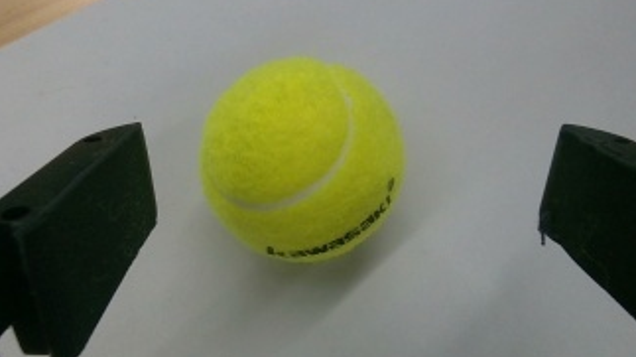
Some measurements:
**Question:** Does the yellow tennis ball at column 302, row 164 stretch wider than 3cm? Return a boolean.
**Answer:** true

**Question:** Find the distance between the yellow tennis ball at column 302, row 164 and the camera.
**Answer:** I'd say 112mm.

